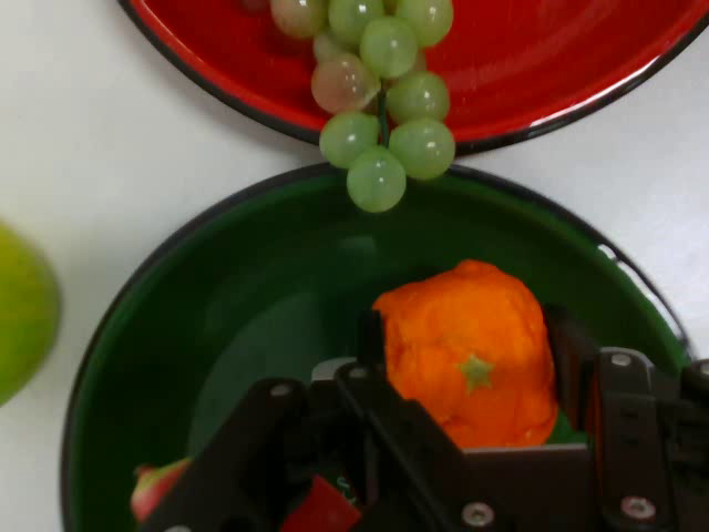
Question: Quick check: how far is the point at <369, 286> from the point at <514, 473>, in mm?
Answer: Around 138 mm, point to point.

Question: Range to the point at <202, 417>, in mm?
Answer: Somewhere near 254 mm.

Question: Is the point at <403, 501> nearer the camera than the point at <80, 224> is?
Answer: Yep

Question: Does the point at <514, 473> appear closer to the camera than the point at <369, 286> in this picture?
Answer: Yep

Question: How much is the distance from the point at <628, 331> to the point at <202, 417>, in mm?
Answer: 154 mm

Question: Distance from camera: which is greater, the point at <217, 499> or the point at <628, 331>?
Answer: The point at <628, 331> is the more distant one.

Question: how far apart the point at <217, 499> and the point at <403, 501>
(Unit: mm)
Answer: It comes to 29 mm.

